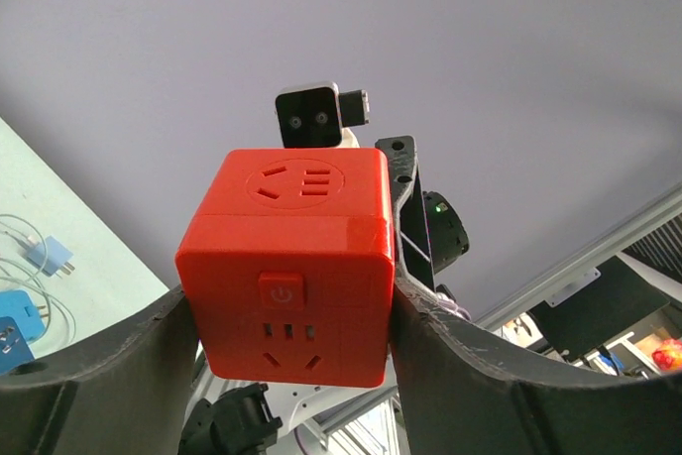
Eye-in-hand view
Question: I'm curious how wide the red cube adapter located at (285, 265) is. [inches] Reply in plain English.
Answer: To grasp the red cube adapter located at (285, 265), the gripper must open about 2.3 inches.

